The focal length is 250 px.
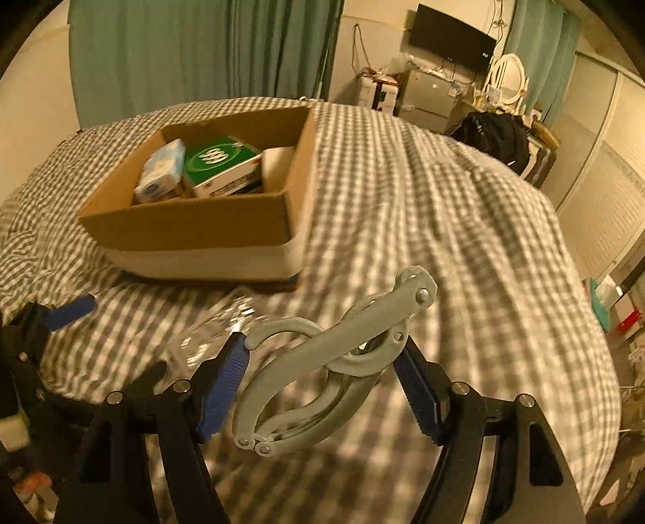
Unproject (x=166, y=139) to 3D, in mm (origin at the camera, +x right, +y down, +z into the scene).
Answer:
(-218, -174, 272)

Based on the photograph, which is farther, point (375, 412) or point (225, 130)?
point (225, 130)

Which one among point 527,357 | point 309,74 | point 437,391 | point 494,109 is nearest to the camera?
point 437,391

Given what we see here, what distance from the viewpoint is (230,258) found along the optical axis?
0.607 feet

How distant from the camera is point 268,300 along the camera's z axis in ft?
0.711

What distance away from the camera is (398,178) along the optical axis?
34.2 cm

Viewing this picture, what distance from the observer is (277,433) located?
101mm

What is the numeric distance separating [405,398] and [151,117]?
0.780m

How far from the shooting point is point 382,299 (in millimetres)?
97

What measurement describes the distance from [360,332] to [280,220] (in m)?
0.092

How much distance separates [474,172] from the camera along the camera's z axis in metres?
0.358

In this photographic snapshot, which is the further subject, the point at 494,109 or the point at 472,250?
the point at 494,109

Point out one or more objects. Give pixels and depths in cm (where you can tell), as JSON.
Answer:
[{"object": "cardboard box", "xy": [200, 226], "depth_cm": 15.7}, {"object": "grey folding hanger", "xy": [322, 364]}, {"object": "bed", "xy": [464, 242], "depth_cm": 27.4}]

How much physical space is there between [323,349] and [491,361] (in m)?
0.127

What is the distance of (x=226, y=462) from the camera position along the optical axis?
127mm

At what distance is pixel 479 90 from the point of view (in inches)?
55.95

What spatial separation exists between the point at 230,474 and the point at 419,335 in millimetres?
172

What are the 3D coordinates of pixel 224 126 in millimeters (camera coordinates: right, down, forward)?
(-125, -175, 271)
